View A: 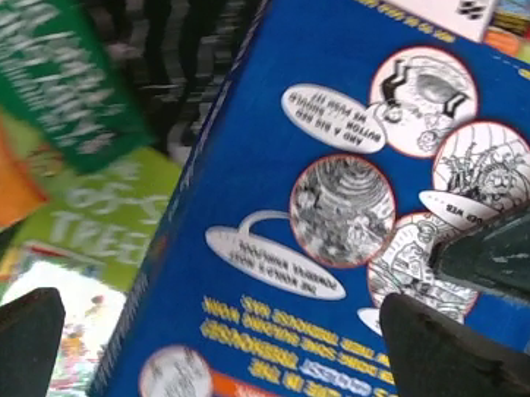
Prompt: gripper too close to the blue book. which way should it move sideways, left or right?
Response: left

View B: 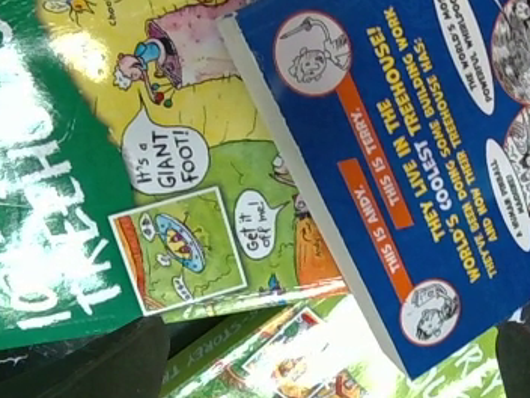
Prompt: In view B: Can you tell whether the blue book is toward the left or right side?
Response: right

